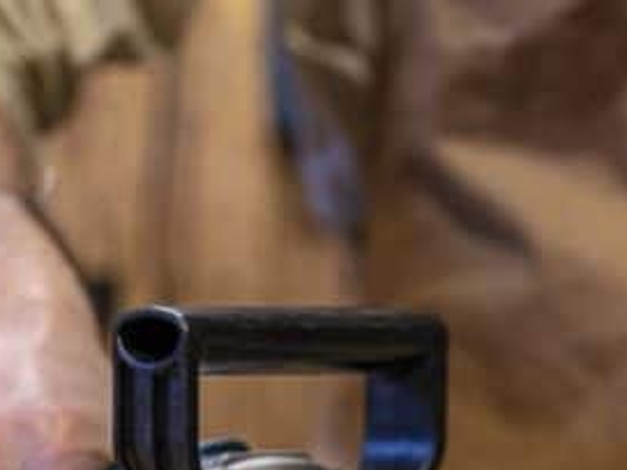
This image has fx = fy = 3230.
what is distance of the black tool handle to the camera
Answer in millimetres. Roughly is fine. Roughly 906 mm.
